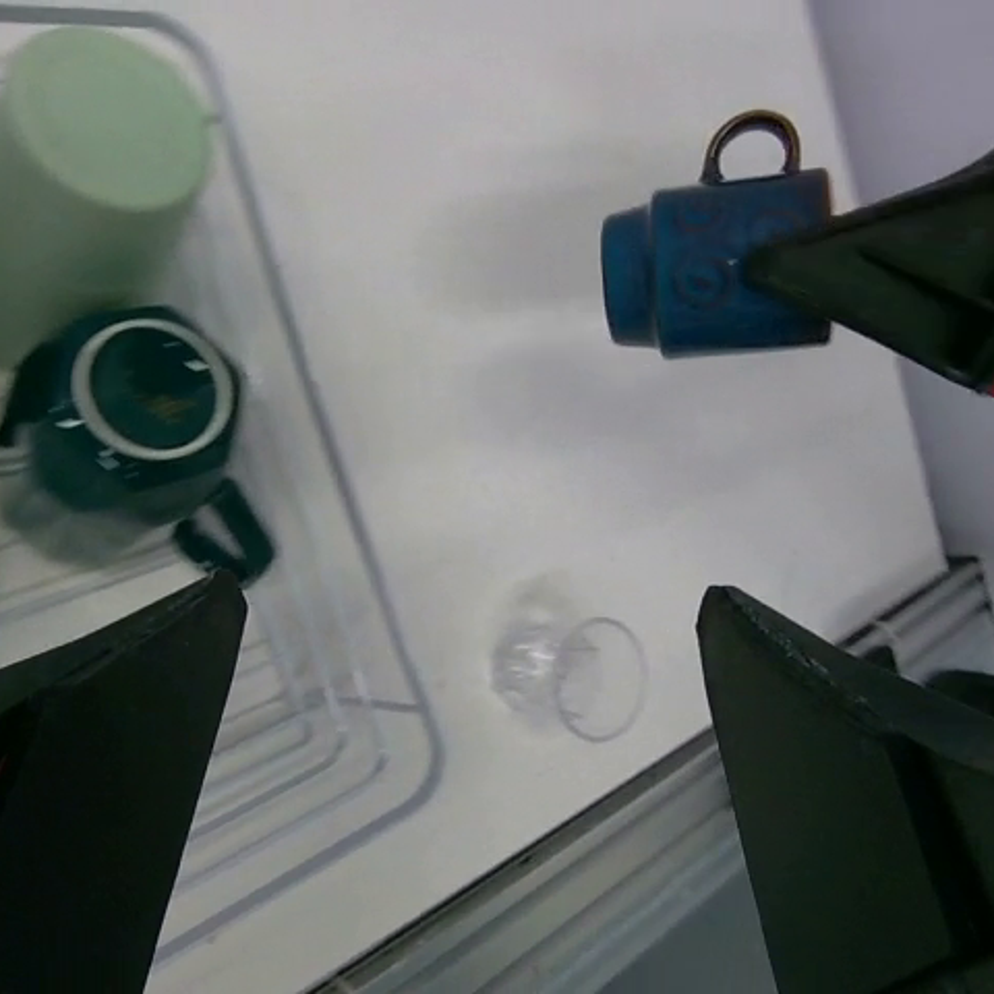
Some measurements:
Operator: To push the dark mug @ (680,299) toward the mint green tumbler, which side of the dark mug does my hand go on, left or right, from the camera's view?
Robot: Right
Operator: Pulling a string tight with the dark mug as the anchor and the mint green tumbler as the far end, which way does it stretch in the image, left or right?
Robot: Left
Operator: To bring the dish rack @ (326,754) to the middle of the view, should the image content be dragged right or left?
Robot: Right
